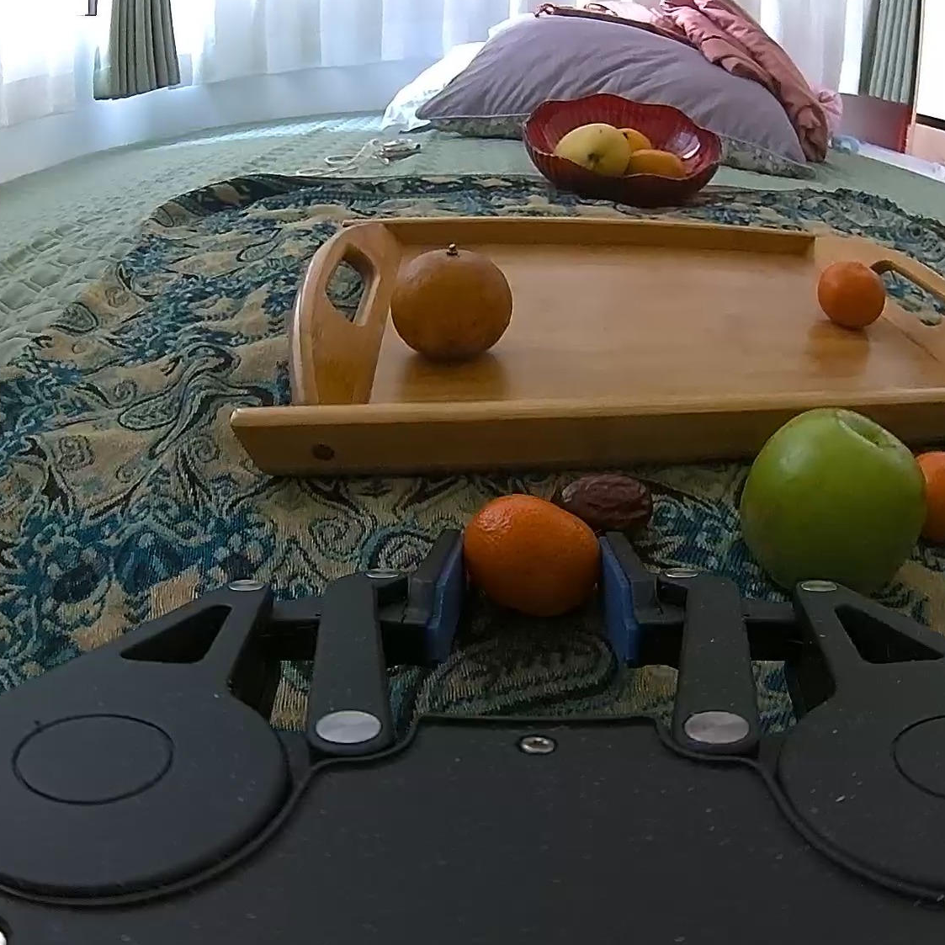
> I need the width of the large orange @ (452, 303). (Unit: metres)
0.051 m
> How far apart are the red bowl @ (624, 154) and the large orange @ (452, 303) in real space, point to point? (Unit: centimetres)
42.0 cm
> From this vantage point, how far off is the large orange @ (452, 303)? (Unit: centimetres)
24.9 cm
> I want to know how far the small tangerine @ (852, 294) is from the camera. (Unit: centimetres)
31.5 cm
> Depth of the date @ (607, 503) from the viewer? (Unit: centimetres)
17.8 cm
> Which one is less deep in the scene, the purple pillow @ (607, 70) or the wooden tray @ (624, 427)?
The wooden tray
